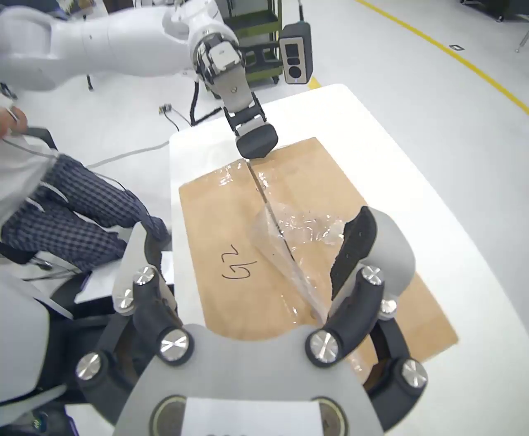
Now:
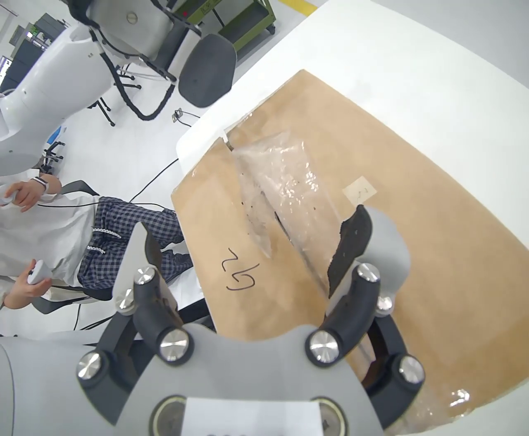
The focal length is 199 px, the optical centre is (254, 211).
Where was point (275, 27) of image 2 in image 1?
[279, 79]
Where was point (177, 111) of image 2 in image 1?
[166, 105]
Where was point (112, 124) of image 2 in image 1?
[91, 89]
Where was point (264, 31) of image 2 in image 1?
[269, 79]
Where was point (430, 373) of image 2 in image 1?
hidden
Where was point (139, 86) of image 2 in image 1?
hidden
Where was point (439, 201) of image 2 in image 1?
hidden
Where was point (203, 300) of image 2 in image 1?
hidden
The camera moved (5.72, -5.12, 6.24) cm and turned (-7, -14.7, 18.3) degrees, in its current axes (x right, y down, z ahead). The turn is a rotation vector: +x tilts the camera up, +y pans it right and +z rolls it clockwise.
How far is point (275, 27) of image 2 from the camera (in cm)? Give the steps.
In image 1: (279, 79)
Lens distortion: too large to triangulate
Depth by eye: about 142.6 cm
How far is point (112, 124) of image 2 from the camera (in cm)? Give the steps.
In image 1: (91, 89)
Lens distortion: too large to triangulate
Depth by eye: about 228.9 cm
